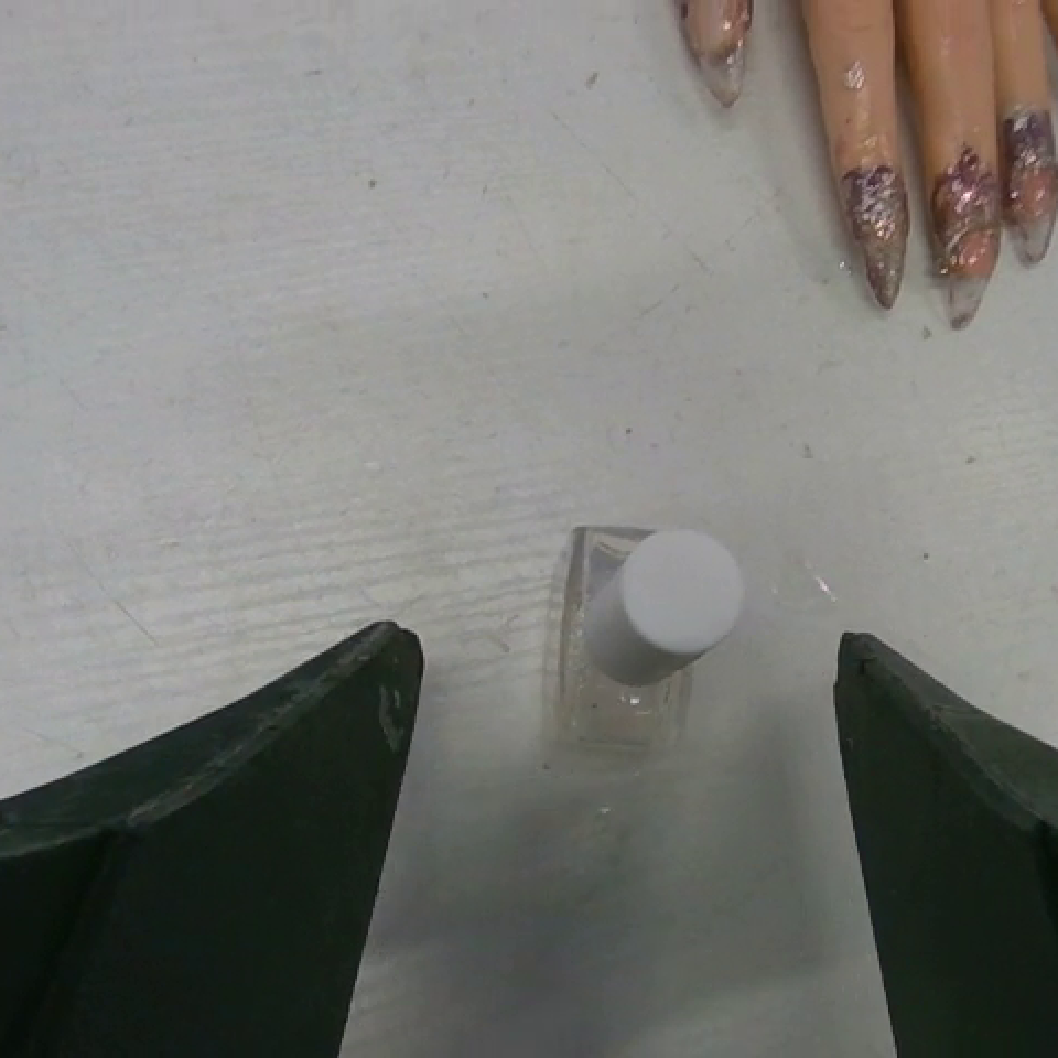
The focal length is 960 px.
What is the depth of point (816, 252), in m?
0.20
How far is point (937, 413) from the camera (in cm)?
20.3
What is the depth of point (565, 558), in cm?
18.3
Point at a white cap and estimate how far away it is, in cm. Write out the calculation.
Pixel: (668, 605)
Endpoints: (622, 570), (703, 651)
Size in pixels = √((703 − 622)² + (651 − 570)²) = 115 px
Actual size ≈ 1.3 cm
Distance = focal length × actual size ÷ size in pixels = 960 × 1.3 ÷ 115 = 10.9 cm
